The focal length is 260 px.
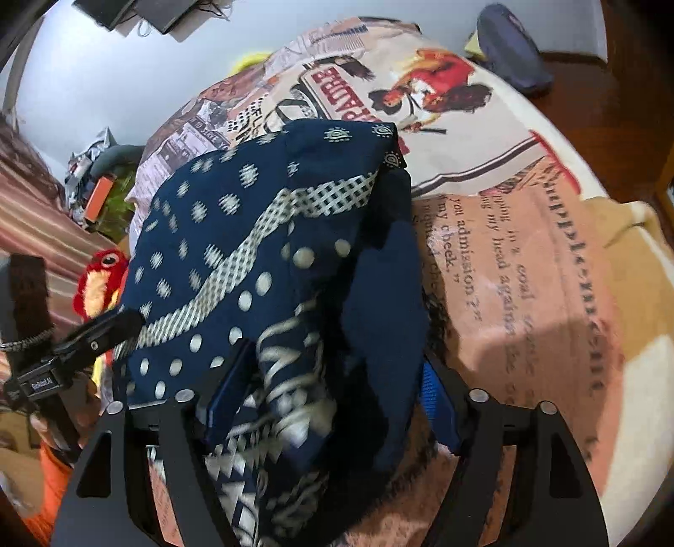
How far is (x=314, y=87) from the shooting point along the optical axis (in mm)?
292

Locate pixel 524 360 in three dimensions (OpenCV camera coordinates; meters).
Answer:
(0.091, 0.038, 0.091)

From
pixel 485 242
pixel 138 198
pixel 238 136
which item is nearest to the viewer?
pixel 485 242

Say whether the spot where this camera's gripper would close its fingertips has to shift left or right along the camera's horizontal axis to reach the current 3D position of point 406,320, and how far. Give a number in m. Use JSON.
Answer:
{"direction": "right", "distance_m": 0.032}

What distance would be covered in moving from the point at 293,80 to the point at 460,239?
0.344 metres

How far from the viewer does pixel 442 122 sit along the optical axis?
0.651 ft

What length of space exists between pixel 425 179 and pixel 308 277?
0.403 ft

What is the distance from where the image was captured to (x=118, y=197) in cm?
114.7

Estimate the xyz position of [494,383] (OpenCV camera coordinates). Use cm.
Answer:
(7.7, 4.9, 9.6)

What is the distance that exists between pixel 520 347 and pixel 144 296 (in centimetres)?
23.9

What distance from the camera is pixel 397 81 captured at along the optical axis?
25.2cm

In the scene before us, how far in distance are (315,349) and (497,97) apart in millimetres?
282

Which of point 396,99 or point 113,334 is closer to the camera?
point 113,334

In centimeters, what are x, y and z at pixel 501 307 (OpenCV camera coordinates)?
(8.6, 1.4, 10.8)

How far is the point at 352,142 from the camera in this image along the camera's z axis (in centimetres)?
12.3

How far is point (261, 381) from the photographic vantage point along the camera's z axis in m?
0.100

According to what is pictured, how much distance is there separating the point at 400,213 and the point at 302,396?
9.9 centimetres

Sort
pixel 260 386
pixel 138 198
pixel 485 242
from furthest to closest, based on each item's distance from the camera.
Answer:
pixel 138 198
pixel 485 242
pixel 260 386

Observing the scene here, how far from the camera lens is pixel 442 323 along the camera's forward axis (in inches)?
4.89

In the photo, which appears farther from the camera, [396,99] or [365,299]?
[396,99]

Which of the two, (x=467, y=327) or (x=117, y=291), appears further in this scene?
(x=117, y=291)

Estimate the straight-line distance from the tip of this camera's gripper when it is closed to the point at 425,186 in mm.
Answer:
126

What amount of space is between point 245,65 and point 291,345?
139.6cm

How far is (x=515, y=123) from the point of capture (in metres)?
0.146

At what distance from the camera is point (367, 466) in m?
0.092

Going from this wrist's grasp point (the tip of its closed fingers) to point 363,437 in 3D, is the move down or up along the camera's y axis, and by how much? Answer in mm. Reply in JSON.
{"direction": "down", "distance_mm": 32}

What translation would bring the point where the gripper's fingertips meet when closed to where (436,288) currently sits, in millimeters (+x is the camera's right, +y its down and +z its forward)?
(57, -31, 3)
